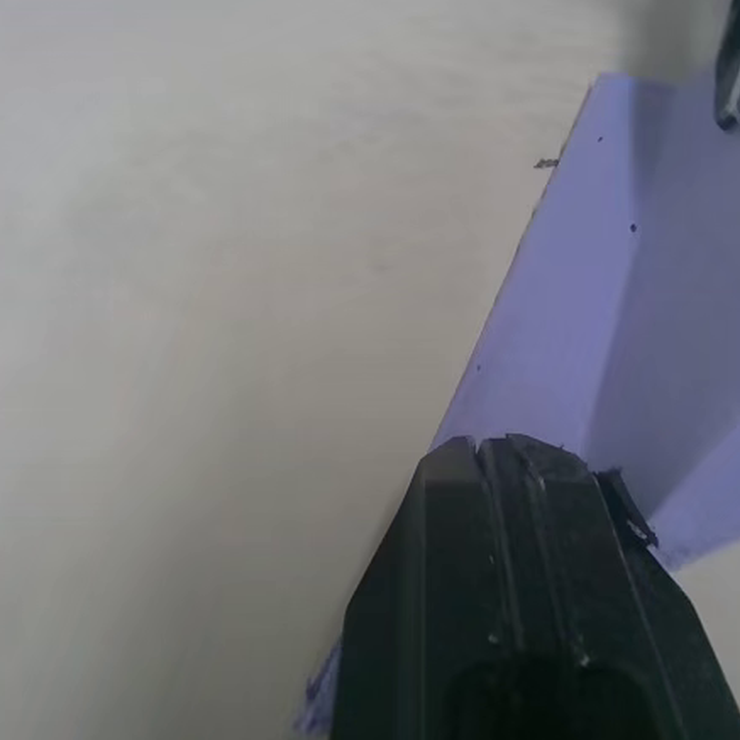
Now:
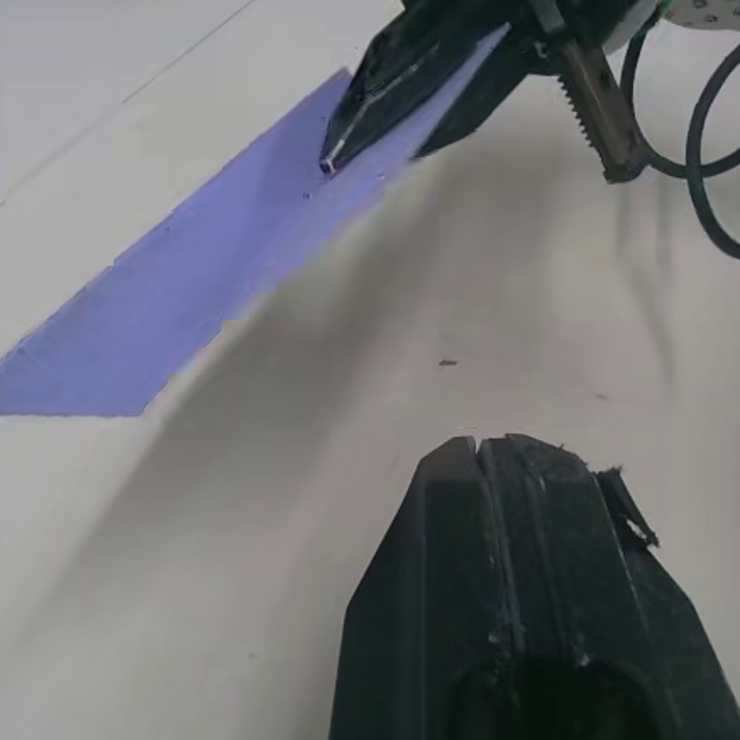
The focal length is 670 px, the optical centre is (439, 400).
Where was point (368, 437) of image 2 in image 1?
[416, 259]
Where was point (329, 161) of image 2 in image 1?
moved
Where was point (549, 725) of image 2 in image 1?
on the gripper
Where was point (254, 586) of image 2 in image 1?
[224, 578]
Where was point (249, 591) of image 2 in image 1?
[214, 591]
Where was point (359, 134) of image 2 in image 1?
moved
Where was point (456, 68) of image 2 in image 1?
out of view
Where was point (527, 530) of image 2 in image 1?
on the gripper
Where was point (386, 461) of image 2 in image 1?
[460, 300]
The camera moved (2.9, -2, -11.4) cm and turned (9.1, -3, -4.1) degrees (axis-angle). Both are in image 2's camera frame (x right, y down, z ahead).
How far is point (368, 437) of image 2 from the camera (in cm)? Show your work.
Same point in image 1: (416, 259)
Lens distortion: small
With the camera's turn undone = (416, 259) rotated by (-9.1, 3, 4.1) degrees = (457, 367)
Shift in x = 457 - 368 = 89 px
Pixels from centre = 457 - 439 = 18 px
Depth = (focal length * move right - pixels from centre * move ahead) / shift = (670 * 2.9 - 18 * (-11.4)) / 89 = (1943 - (-205.2)) / 89 = 2148.2 / 89 = 24.1 cm
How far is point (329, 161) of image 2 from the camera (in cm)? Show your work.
Same point in image 1: it moved, so can't triangulate
Estimated depth: about 14.9 cm
